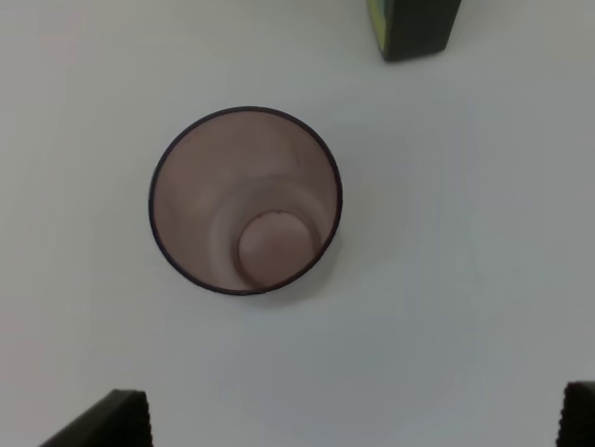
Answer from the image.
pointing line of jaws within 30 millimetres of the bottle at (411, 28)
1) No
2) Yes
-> 1
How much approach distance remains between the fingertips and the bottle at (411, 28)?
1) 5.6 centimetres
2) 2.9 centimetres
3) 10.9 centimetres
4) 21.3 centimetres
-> 4
